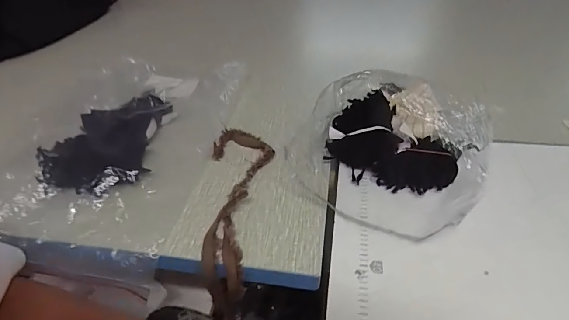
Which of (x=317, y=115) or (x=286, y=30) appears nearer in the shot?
(x=317, y=115)

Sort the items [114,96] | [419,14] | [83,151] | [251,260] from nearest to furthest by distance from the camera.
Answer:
[251,260] < [83,151] < [114,96] < [419,14]

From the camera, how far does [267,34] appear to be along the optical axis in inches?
39.14

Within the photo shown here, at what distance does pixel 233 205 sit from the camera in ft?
1.045

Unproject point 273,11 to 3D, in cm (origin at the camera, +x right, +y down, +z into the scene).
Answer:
(-3.1, -41.0, 94.7)

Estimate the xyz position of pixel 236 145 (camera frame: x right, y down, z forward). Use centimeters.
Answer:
(-5.7, -1.7, 40.3)

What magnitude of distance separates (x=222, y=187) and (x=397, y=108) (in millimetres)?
216

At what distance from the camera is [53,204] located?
324 millimetres

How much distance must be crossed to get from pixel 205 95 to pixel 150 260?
9.65 inches

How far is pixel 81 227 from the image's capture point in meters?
0.316

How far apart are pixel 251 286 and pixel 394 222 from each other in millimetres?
138

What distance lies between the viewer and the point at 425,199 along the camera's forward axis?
321 mm

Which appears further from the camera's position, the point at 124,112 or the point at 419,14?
the point at 419,14

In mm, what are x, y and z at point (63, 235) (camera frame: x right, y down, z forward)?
(-201, 69, 312)

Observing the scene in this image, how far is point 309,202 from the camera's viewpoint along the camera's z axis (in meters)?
0.336

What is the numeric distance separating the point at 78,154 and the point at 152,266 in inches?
5.80

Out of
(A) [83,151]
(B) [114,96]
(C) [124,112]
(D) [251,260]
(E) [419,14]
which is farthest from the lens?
(E) [419,14]

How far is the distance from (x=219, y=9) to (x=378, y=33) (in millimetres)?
450

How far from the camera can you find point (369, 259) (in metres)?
0.284

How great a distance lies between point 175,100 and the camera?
466mm

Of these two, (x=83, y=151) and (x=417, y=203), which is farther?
(x=83, y=151)

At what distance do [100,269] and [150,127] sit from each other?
0.552 ft

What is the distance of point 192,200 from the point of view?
0.344 meters
